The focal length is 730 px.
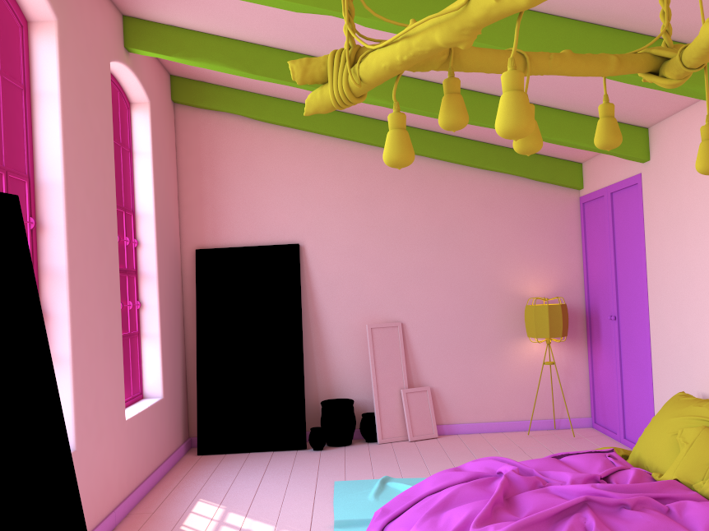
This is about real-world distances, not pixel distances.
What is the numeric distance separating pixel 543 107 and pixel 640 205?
127 centimetres

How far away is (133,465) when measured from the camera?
593 cm

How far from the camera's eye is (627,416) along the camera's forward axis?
7.12 meters

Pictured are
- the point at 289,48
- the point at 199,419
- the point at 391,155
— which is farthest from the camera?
the point at 199,419

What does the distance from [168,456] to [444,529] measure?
3.83 m

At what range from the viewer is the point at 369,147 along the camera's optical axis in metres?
8.19

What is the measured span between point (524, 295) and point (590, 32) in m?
4.08

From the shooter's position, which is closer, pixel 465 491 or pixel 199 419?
pixel 465 491

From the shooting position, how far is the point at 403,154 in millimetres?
2270

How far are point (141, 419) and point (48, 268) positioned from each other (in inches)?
78.4

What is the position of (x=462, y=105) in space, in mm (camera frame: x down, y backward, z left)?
(-525, -2412, -355)

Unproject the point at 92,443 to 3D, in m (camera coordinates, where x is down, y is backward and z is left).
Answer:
(1.23, -5.00, 1.81)

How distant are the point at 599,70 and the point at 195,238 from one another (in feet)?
19.9

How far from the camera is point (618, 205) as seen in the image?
715cm

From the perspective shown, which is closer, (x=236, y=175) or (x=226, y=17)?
(x=226, y=17)

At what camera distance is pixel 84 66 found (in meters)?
5.26

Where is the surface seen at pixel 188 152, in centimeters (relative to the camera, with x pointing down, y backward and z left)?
(-126, -816, 185)

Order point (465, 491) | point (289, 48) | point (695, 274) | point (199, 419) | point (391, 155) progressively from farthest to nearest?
point (199, 419) > point (289, 48) > point (695, 274) > point (465, 491) > point (391, 155)

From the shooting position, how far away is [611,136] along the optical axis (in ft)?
8.94

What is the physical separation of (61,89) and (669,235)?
4769 millimetres

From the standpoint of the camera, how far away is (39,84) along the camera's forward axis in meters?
4.78

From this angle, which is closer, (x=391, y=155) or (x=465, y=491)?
(x=391, y=155)

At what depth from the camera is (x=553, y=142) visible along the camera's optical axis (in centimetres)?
643
